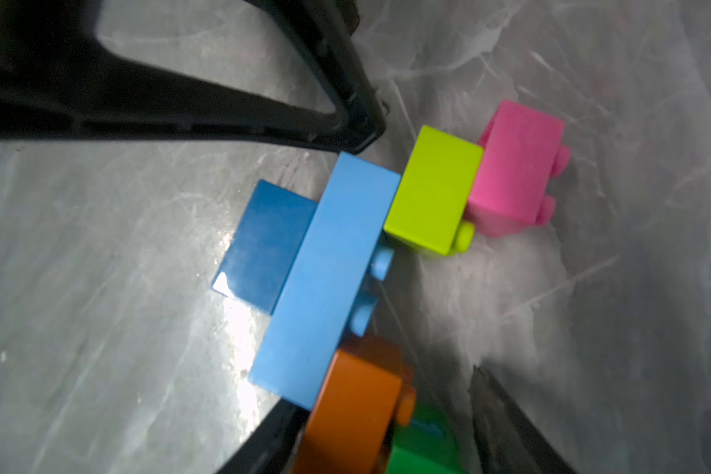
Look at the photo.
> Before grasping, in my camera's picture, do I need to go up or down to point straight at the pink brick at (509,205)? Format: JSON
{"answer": "up"}
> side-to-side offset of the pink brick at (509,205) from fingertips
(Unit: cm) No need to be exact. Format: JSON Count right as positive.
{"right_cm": 3}
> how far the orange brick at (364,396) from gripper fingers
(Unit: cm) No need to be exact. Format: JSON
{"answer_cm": 4}
